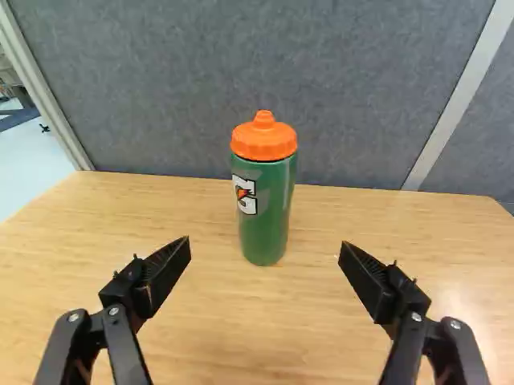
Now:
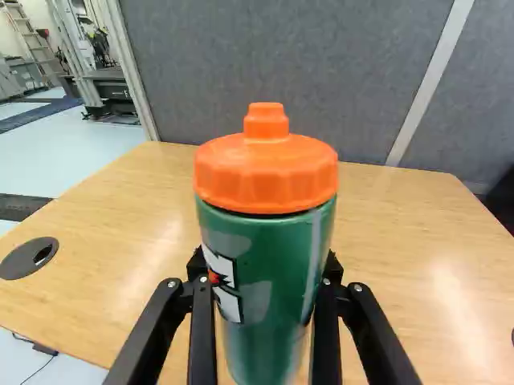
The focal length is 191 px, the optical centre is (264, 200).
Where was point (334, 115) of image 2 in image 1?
[334, 129]
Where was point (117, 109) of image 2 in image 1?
hidden
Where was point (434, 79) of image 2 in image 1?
[476, 75]
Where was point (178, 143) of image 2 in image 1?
[119, 174]
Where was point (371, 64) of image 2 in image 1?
[389, 53]
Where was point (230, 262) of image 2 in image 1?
moved
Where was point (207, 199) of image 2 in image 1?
moved
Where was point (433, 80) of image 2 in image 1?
[475, 76]
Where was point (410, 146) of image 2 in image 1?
[436, 165]
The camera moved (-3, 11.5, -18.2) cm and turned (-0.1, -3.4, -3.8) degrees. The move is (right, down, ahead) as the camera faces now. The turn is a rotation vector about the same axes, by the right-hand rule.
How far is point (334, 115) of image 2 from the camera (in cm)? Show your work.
Same point in image 1: (334, 129)
Lens distortion: small
Without the rotation = (334, 129) rotated by (0.1, 3.4, 3.8) degrees = (352, 132)
Disparity in x = 352 − 334 = 18 px
Pixels from centre = 352 − 264 = 88 px
Depth = (focal length × move right − pixels from centre × move ahead) ÷ disparity = (191 × (-3) − 88 × (-18.2)) ÷ 18 = (-573 − (-1601.6)) ÷ 18 = 1028.6 ÷ 18 = 57.1 cm
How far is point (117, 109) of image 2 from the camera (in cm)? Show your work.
Same point in image 1: hidden, so can't triangulate
Depth by eye ≈ 255.6 cm
